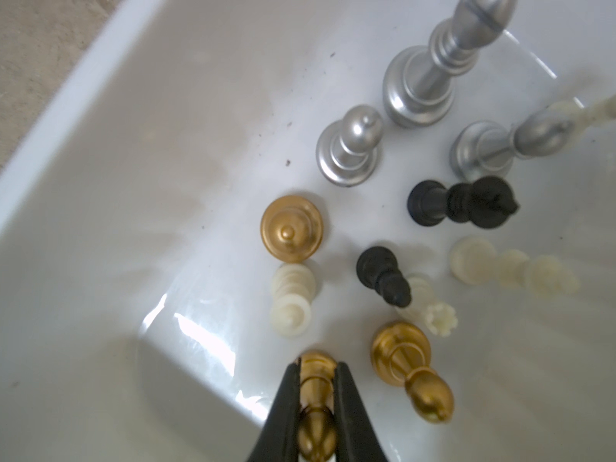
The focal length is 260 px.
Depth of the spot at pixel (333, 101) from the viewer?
4.4 inches
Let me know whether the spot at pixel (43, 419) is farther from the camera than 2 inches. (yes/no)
yes
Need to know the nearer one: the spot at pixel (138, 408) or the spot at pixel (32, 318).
the spot at pixel (32, 318)
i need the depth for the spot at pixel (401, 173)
4.4 inches
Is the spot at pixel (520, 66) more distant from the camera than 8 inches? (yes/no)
no
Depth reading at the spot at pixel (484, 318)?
4.6 inches
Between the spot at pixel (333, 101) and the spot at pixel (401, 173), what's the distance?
1.6 inches
